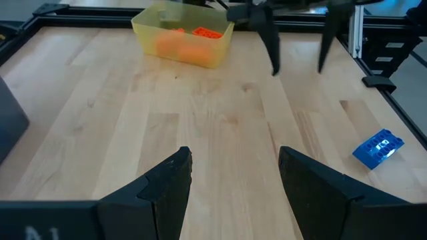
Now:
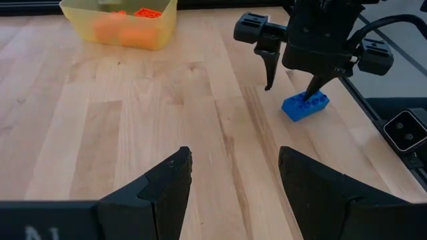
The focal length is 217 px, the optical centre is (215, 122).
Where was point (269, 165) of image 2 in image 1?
hidden
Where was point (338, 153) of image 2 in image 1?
[400, 194]
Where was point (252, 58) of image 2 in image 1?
[305, 85]
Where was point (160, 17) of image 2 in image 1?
[219, 38]
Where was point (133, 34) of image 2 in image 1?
[192, 52]
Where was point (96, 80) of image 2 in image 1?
[155, 92]
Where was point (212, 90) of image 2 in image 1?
[265, 112]
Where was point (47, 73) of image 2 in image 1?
[113, 81]
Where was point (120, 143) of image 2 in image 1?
hidden
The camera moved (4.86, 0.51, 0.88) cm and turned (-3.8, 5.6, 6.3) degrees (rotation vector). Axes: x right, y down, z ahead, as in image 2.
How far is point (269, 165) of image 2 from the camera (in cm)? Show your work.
Match in image 1: hidden, so can't triangulate
Depth ≈ 27.3 cm
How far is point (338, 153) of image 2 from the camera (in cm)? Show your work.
Match in image 1: (400, 194)
Lens distortion: small
Without the rotation = (400, 194) rotated by (3.8, -5.6, -6.3) degrees = (369, 156)
Disparity in x = 369 − 338 = 31 px
Pixels from centre = 369 − 215 = 154 px
Depth = (focal length × move right − pixels from centre × move ahead) / disparity = (217 × 4.86 − 154 × 0.88) / 31 = (1054.62 − 135.52) / 31 = 919.1 / 31 = 29.6 cm
